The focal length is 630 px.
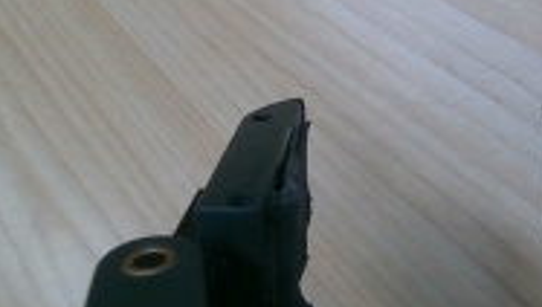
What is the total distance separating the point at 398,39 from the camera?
144mm

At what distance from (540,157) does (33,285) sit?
110mm

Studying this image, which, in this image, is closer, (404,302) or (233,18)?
(404,302)

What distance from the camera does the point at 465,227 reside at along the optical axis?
12.4cm

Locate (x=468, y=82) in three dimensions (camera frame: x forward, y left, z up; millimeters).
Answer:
(135, -44, 16)

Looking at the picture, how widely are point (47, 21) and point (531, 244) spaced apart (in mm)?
132

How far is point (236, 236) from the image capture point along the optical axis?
72mm

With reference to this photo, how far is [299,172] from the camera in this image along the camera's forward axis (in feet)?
0.30

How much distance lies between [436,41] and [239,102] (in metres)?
0.05

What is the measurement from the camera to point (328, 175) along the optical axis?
13.6cm

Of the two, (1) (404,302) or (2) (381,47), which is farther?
(2) (381,47)

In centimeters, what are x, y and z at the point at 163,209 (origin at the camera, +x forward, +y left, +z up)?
(14.3, 2.2, -1.2)

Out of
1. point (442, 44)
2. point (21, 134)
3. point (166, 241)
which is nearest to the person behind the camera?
point (166, 241)

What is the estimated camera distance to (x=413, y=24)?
144mm

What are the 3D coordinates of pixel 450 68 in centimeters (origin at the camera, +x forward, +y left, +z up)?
(13.7, -4.1, 1.9)

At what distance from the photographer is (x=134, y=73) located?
0.16 metres

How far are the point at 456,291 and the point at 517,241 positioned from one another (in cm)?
1.5

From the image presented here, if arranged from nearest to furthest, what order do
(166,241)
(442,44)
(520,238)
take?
1. (166,241)
2. (520,238)
3. (442,44)

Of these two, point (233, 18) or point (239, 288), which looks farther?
point (233, 18)

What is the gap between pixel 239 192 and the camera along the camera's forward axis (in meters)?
0.07

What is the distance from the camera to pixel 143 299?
0.212 ft

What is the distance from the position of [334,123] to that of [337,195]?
0.02 metres

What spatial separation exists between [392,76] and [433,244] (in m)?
0.04
